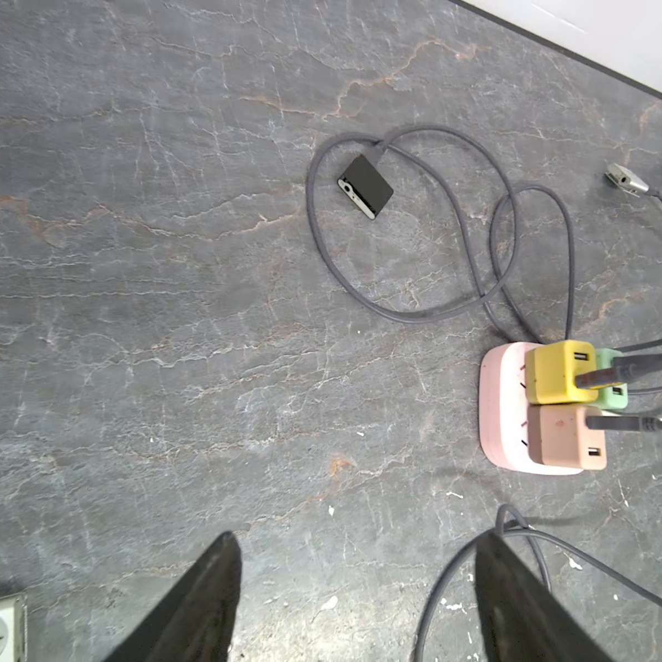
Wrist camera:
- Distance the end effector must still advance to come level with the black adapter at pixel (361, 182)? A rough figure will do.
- 0.25 m
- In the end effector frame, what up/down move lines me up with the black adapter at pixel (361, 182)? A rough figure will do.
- Up by 0.06 m
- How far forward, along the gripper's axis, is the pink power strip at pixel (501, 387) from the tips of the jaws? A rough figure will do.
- 0.18 m
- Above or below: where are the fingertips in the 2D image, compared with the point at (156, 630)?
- Above
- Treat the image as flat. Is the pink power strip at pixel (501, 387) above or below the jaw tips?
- Above
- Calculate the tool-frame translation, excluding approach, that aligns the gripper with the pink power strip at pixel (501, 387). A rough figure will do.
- Right by 0.11 m, down by 0.08 m
